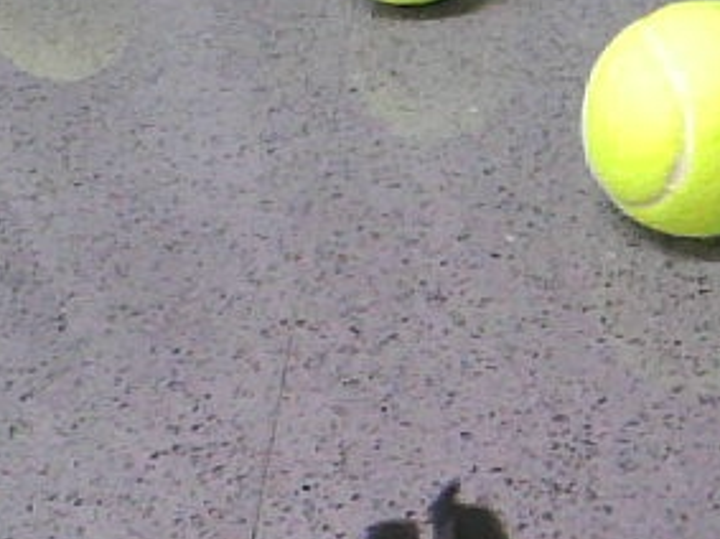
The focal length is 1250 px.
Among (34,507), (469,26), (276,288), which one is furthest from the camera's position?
(469,26)

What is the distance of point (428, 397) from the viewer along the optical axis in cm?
33.5

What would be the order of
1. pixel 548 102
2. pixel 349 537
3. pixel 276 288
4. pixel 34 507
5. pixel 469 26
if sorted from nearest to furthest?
pixel 349 537 < pixel 34 507 < pixel 276 288 < pixel 548 102 < pixel 469 26

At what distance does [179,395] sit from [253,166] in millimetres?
108

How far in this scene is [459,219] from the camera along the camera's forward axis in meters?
0.391

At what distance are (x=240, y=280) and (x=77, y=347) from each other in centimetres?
5.2

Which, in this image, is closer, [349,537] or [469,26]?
[349,537]

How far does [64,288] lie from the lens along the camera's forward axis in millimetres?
399

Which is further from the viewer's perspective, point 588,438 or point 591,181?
point 591,181

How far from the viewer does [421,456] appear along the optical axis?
32.0cm

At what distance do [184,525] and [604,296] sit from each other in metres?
0.132

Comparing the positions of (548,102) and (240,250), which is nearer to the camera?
(240,250)

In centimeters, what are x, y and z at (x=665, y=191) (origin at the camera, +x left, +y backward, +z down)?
(-8.4, -33.9, -2.1)

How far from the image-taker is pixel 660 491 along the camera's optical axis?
0.980ft

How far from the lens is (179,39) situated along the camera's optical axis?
0.511m

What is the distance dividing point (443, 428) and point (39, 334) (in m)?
0.134

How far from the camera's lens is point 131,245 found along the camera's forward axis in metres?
0.410

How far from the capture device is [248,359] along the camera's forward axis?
0.359 meters

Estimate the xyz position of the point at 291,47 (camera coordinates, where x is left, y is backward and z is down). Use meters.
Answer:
(0.027, -0.492, -0.087)

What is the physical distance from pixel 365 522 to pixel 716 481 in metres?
0.085

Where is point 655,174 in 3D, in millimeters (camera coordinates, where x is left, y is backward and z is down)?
(-81, -339, -26)

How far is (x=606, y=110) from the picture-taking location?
34.7cm
